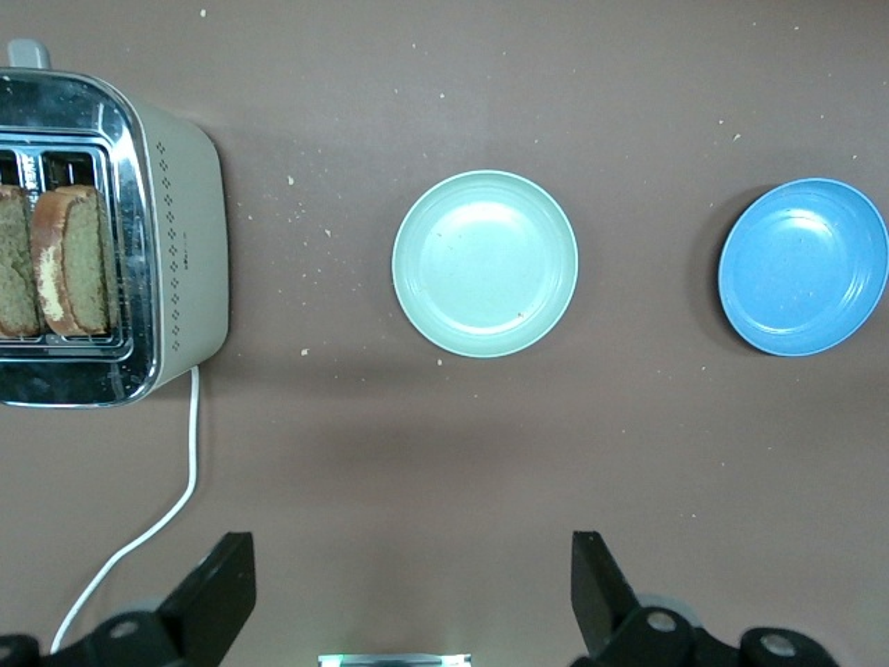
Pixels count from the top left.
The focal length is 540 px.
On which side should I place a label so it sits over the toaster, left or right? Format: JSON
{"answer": "left"}
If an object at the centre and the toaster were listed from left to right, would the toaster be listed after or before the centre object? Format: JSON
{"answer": "before"}
